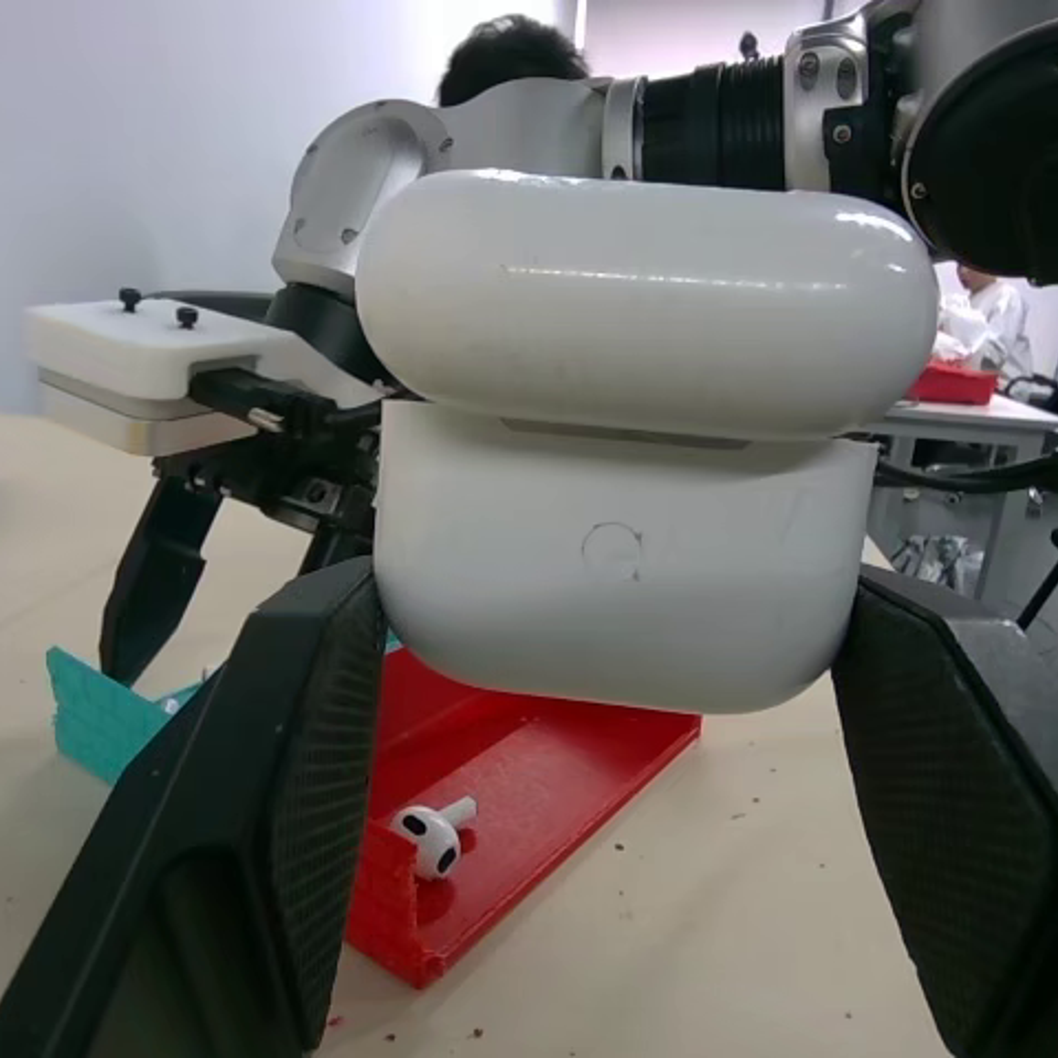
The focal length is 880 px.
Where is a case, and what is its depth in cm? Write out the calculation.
Position in the image: (624, 463)
Edges: (376, 542), (855, 584)
Size in pixels = sqrt((855 - 376)^2 + (584 - 542)^2) = 481 px
Physical size ≈ 4.9 cm
Depth = focal length * physical size / size in pixels = 880 * 4.9 / 481 = 9.0 cm
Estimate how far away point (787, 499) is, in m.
0.08
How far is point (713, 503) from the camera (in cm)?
8.5
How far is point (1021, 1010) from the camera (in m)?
0.06
